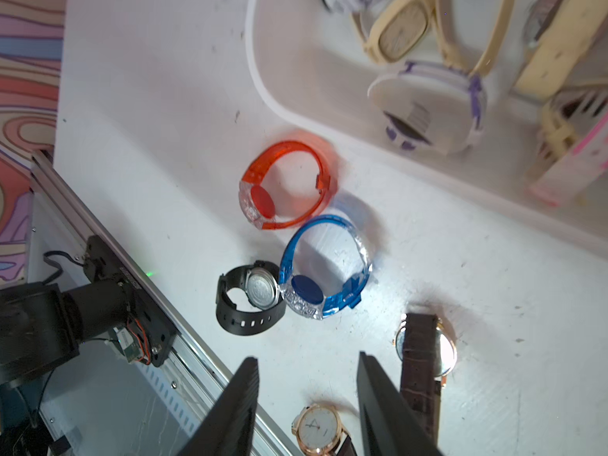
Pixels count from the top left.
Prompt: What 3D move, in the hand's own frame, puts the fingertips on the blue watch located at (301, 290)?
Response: Left: 1.0 cm, then down: 4.9 cm, then forward: 9.8 cm.

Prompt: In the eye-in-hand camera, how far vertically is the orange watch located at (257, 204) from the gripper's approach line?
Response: Up: 0.4 cm.

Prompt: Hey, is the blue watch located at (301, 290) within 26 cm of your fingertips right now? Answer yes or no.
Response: Yes.

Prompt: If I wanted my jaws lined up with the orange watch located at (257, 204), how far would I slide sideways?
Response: Left: 4.6 cm.

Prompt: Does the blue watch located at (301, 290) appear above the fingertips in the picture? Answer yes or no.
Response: Yes.

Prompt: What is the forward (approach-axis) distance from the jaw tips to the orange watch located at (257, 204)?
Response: 13.3 cm.

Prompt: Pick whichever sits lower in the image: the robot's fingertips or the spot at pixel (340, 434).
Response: The spot at pixel (340, 434).

